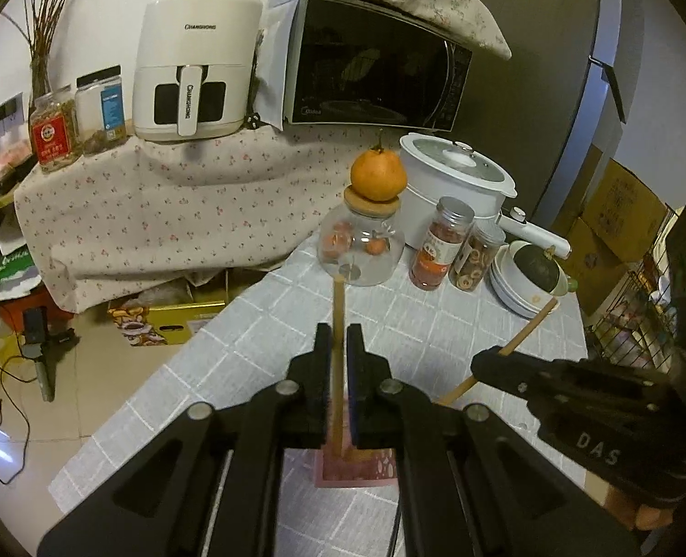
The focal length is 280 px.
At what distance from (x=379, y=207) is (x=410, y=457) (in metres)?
0.351

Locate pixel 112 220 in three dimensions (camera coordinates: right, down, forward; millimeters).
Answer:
(-429, -100, 386)

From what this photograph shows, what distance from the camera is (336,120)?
1.538 ft

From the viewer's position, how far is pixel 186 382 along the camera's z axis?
0.894 feet

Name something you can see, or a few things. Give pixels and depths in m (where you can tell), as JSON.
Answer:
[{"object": "white pot", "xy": [457, 180], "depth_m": 0.390}, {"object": "pink holder", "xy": [352, 468]}, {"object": "wooden chopstick", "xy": [338, 313]}, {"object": "air fryer", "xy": [196, 66]}, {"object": "orange", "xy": [378, 175], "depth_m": 0.344}, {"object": "glass jar", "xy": [363, 253]}]

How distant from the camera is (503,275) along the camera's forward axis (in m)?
0.448

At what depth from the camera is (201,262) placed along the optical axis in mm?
509

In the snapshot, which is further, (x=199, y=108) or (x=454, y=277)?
(x=454, y=277)

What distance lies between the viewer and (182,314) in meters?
0.496

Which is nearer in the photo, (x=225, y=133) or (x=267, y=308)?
(x=267, y=308)

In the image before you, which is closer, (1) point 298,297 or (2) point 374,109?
(1) point 298,297

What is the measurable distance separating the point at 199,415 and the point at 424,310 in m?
0.392

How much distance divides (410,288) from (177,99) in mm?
506

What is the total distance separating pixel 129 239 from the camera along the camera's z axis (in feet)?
1.381

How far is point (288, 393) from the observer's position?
0.076 metres

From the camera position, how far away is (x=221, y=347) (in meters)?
0.316

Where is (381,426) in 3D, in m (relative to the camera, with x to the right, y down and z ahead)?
(0.011, 0.041, 0.069)

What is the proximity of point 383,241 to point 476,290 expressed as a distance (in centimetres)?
21.0
